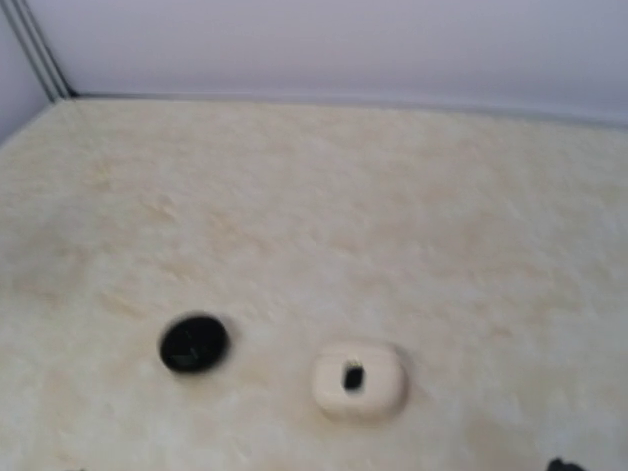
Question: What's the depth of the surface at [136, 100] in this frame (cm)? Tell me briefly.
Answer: 73.2 cm or so.

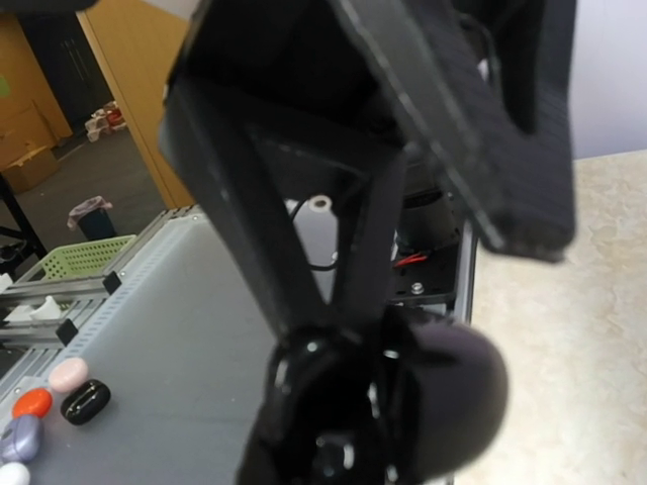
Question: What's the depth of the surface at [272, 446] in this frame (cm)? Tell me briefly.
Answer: 8.4 cm or so.

